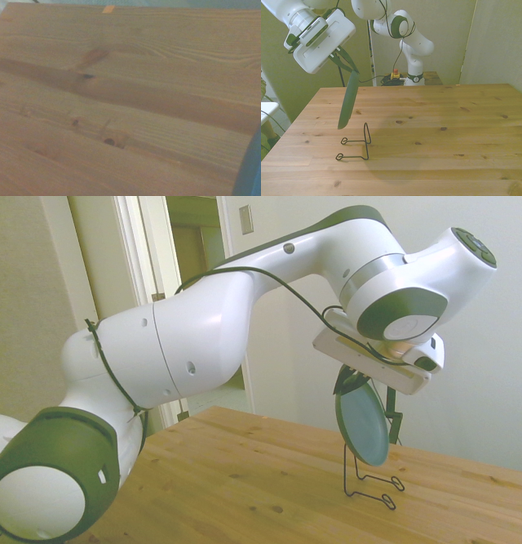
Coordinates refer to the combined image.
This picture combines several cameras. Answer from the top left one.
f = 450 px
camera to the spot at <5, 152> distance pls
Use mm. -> 703 mm
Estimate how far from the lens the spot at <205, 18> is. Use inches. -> 24.0 in
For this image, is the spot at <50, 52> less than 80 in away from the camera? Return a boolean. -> true
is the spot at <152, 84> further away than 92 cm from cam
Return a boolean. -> false
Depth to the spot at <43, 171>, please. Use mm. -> 635 mm
